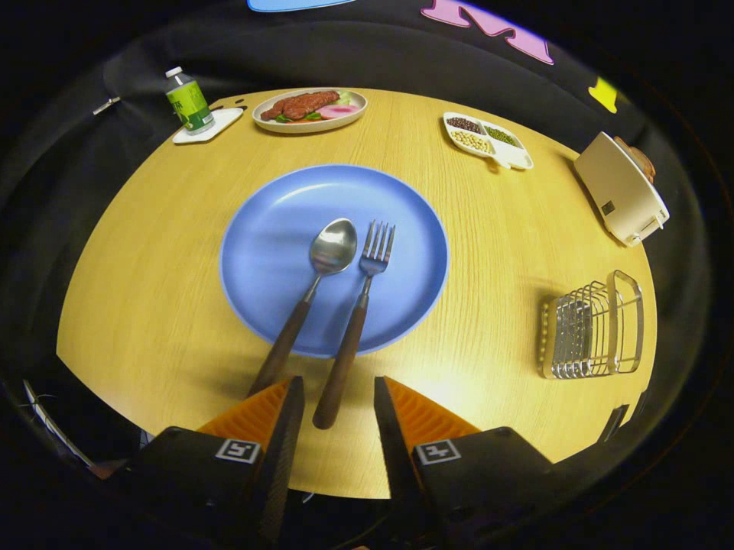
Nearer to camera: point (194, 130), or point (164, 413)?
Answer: point (164, 413)
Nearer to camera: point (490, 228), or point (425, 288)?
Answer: point (425, 288)
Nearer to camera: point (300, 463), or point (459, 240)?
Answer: point (300, 463)
